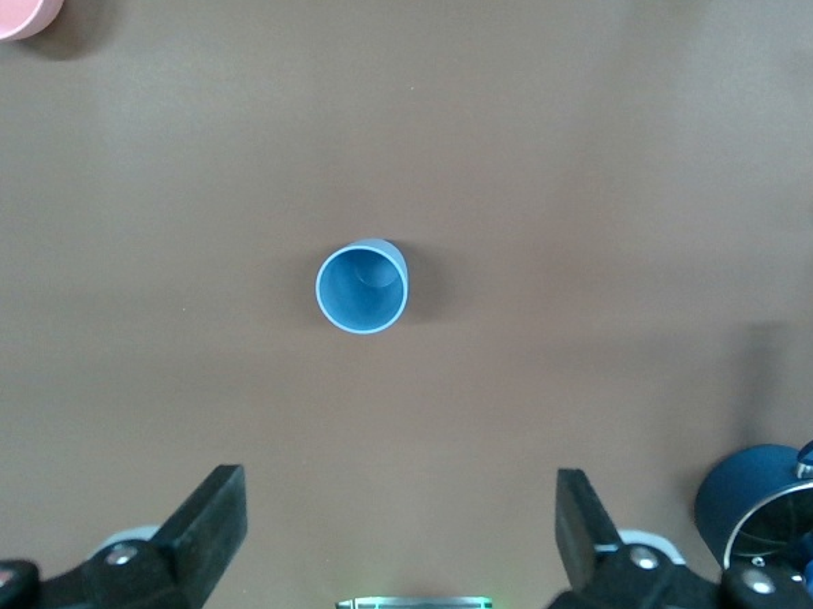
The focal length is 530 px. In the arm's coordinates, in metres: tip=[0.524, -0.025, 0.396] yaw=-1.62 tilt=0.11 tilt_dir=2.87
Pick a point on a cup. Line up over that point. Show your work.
Cup: at (362, 287)
Going straight down, the gripper lands at: (435, 261)
Offset right in the picture: about -0.075 m
Offset up in the picture: about -0.025 m
Picture right, in the arm's axes = (cos(yaw), sin(yaw)) = (cos(-1.62), sin(-1.62)) = (-0.049, -0.999)
Picture up, in the arm's axes = (-sin(yaw), cos(yaw)) = (0.999, -0.049)
Move = offset right * picture right + offset up * picture up = -0.075 * (-0.049, -0.999) + (-0.025) * (0.999, -0.049) = (-0.021, 0.076) m
Goal = tip + move = (0.524, -0.025) + (-0.021, 0.076) = (0.503, 0.051) m
Distance to move = sqrt((-0.021)^2 + 0.076^2) = 0.079 m
Lined up already (within 0.02 m)? 0.079 >= 0.02, so no
